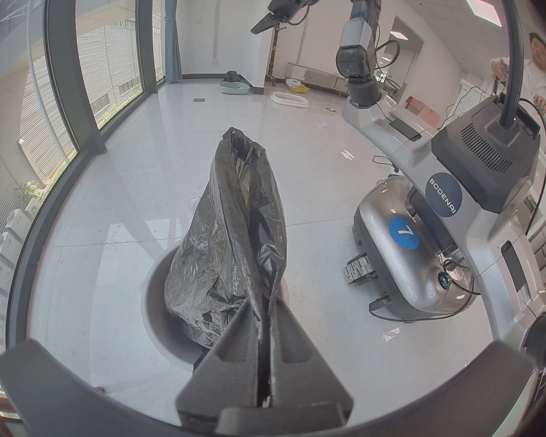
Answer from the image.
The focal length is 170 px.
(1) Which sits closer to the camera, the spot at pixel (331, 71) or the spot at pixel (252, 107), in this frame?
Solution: spot at pixel (252, 107)
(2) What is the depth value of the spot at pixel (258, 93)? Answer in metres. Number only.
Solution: 1.88
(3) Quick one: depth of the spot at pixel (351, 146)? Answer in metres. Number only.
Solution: 1.27
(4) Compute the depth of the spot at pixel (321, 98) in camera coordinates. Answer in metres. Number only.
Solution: 2.38
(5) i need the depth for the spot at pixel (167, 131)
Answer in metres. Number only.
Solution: 0.96
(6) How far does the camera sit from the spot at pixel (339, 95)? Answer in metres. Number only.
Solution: 2.94
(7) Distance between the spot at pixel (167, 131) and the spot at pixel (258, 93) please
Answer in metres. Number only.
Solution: 1.49
